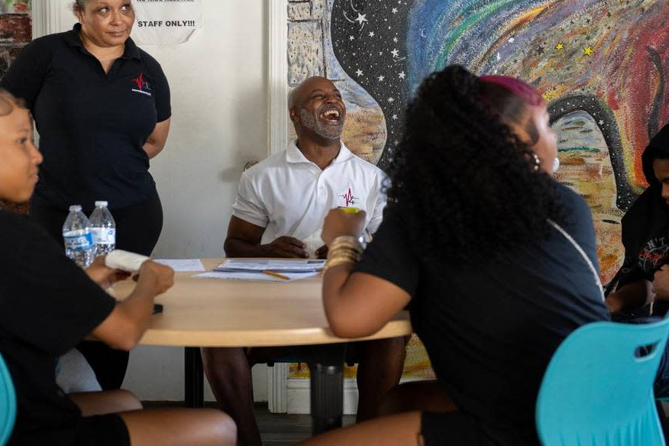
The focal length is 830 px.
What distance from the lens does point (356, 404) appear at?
3.91m

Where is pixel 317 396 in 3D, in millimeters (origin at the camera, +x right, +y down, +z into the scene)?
(-41, 413, 1975)

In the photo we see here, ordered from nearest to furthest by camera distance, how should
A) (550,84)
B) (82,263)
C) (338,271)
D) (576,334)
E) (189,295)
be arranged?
(576,334)
(338,271)
(189,295)
(82,263)
(550,84)

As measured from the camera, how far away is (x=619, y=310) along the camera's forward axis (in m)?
2.83

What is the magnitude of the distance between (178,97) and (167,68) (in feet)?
0.46

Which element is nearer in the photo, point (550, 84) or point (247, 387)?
point (247, 387)

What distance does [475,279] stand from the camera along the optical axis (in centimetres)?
160

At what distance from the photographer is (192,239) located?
3.93 m

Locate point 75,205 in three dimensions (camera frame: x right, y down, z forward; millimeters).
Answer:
(-961, -67, 3096)

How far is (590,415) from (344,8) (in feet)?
8.70

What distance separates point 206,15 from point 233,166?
27.7 inches

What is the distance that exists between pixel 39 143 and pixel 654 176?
235 centimetres

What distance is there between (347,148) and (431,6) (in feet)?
2.58

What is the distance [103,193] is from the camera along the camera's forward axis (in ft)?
10.3

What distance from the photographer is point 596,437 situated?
148 centimetres

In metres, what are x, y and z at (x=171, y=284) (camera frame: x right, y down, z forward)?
(-0.39, 0.15, 1.98)

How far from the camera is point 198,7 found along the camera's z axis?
378cm

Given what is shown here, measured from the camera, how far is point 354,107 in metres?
3.79

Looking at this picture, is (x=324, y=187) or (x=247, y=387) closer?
(x=247, y=387)

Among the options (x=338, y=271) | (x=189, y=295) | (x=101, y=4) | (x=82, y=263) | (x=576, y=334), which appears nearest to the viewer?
(x=576, y=334)

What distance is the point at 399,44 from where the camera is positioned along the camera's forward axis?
375cm

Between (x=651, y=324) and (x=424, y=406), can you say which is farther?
(x=424, y=406)

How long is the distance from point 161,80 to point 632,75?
210cm
